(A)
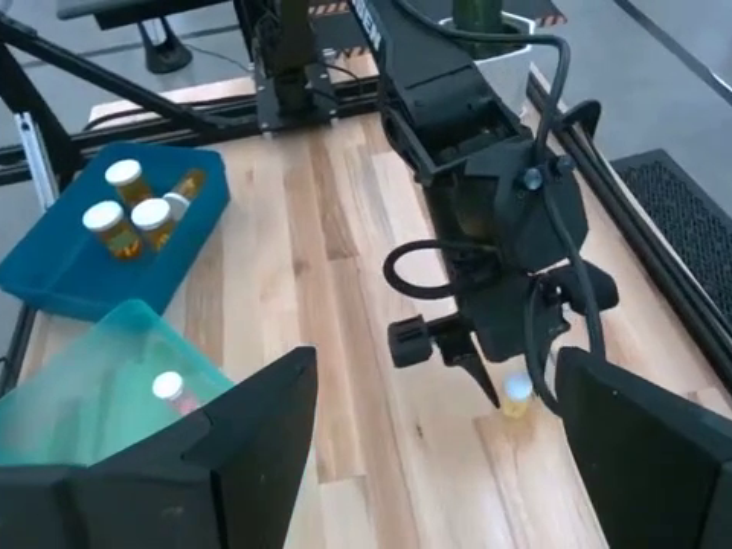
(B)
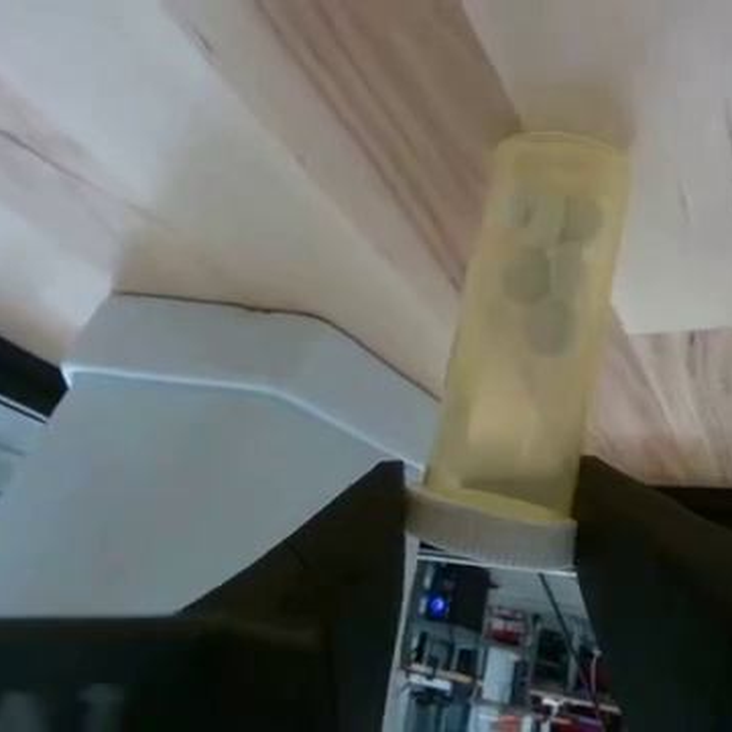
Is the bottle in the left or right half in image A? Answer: left
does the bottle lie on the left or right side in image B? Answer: right
